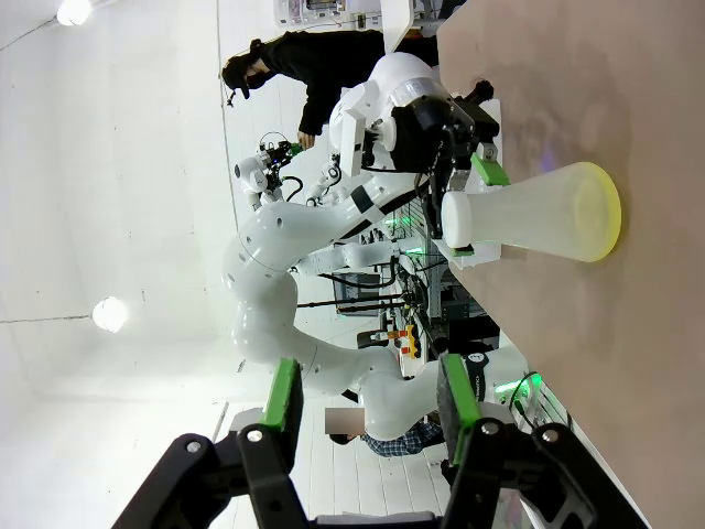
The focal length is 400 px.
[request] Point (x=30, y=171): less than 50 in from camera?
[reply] No.
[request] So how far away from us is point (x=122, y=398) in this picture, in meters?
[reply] 3.732
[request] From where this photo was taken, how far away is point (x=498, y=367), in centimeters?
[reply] 83.4
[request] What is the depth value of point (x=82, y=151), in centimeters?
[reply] 359.3
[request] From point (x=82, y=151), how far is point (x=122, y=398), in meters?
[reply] 2.797
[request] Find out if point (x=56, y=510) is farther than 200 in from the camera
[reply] No.
